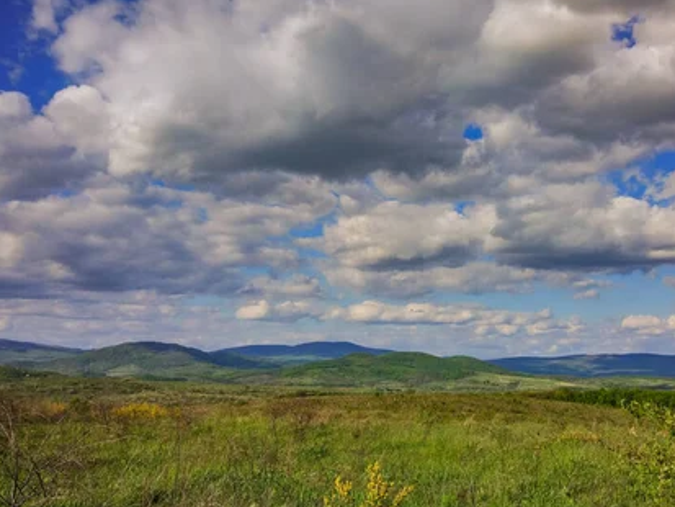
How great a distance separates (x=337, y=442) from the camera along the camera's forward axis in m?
16.0

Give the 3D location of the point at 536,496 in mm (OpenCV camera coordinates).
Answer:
(3286, 4020, 8501)

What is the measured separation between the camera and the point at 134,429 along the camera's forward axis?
1808cm

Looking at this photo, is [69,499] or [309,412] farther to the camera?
[309,412]

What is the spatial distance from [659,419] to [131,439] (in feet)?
46.0

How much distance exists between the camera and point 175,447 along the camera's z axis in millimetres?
14316

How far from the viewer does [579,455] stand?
1250 cm

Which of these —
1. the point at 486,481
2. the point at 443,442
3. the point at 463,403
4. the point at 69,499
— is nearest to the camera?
the point at 69,499

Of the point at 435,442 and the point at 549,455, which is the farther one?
the point at 435,442

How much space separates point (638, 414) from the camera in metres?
7.25

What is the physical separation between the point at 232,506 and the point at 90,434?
31.9ft

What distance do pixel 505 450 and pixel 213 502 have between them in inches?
364

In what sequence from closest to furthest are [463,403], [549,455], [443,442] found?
1. [549,455]
2. [443,442]
3. [463,403]

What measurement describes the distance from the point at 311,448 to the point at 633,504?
8391mm

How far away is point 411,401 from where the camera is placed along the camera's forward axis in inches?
1284

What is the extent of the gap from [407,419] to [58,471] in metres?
15.8

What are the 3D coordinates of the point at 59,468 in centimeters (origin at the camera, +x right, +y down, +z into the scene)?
(-423, 334, 878)

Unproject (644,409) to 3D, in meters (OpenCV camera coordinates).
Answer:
(4.20, 2.15, 6.91)

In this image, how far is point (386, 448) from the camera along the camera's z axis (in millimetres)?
14725

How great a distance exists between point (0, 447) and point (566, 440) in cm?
1435

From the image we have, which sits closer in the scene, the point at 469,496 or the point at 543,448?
the point at 469,496

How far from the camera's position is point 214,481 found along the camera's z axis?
9.56 m

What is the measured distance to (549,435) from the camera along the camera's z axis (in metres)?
16.9
